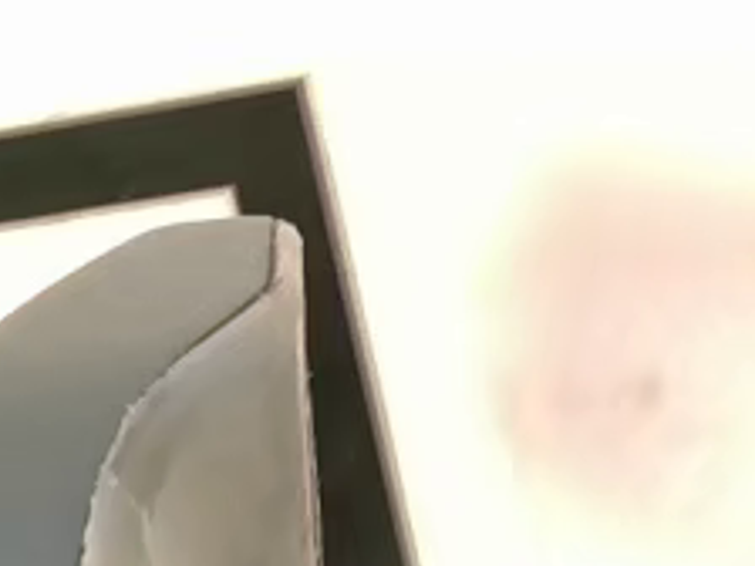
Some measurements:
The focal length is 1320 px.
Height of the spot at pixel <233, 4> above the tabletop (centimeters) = 0.0
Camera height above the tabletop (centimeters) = 20.7
